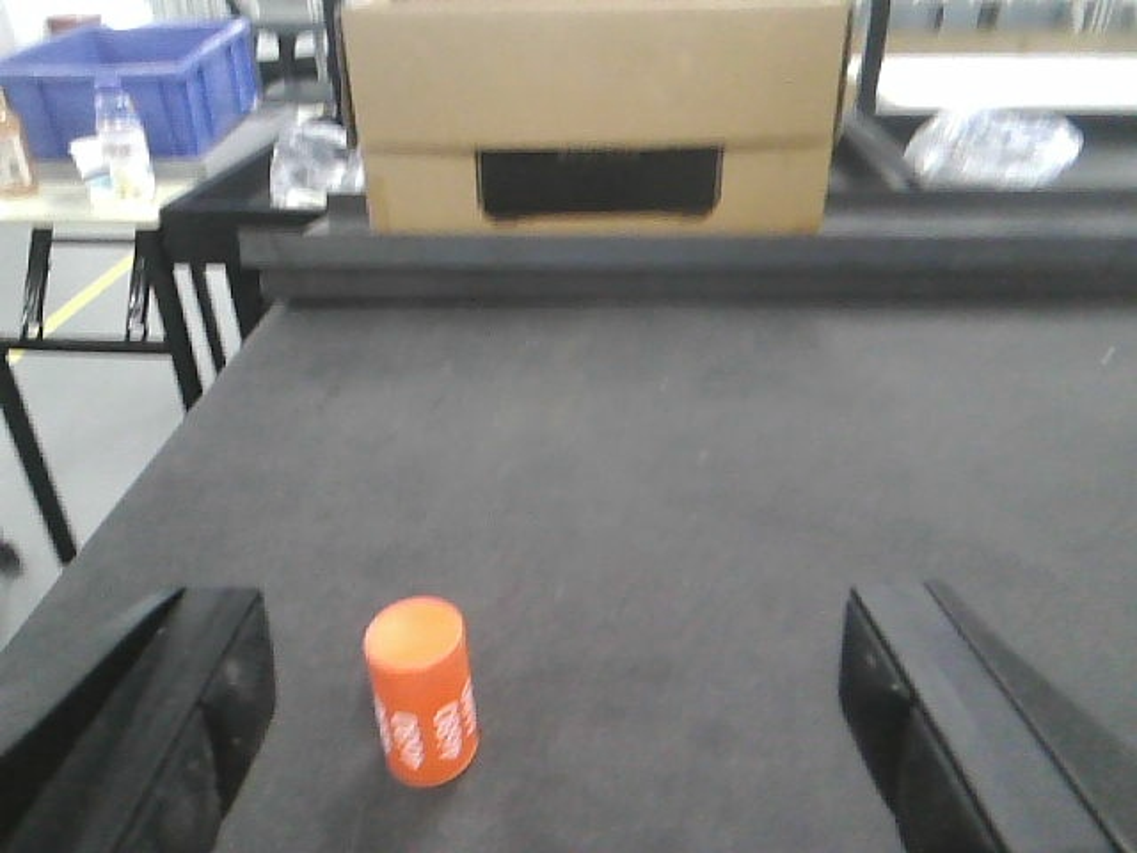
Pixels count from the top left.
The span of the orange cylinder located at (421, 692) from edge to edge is 2 inches.
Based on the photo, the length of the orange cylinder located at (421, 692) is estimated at 4 inches.
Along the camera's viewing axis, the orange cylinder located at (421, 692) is 16 inches out.
